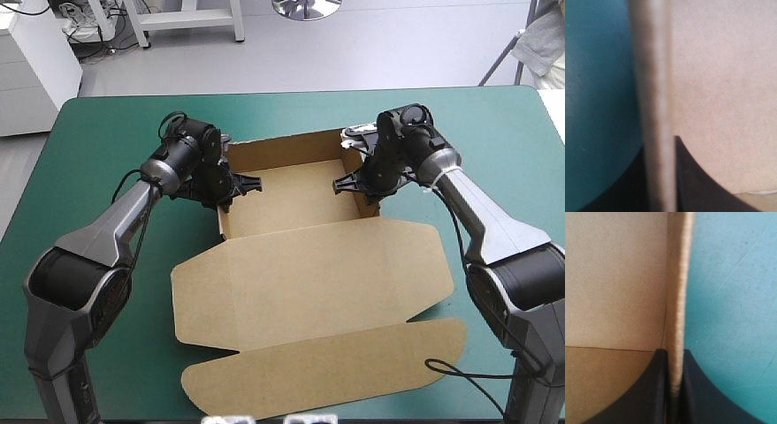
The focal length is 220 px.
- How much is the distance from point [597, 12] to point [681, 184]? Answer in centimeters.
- Between point [597, 12] and point [681, 184], the distance is 13 cm.
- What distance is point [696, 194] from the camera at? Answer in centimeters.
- The depth of point [696, 194] is 7 cm.
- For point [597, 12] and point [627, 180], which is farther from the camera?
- Between point [597, 12] and point [627, 180], the more distant from the lens is point [597, 12].
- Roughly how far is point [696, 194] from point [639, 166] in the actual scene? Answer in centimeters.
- Going straight from point [696, 194] to point [639, 166] covers 3 cm.
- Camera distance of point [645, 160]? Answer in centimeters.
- Seen from the camera, point [645, 160] lies at a depth of 9 cm.
